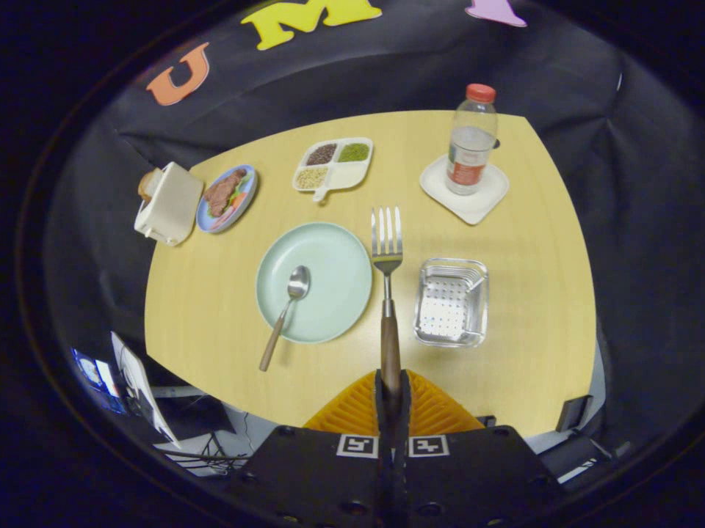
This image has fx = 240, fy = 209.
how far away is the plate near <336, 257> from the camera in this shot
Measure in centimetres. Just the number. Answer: 37.7
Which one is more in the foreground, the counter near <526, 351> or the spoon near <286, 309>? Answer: counter
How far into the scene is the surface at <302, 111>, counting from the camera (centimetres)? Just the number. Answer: 57.0
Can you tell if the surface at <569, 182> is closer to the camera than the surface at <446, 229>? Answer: nope
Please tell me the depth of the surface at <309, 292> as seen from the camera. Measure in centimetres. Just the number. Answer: 37.6
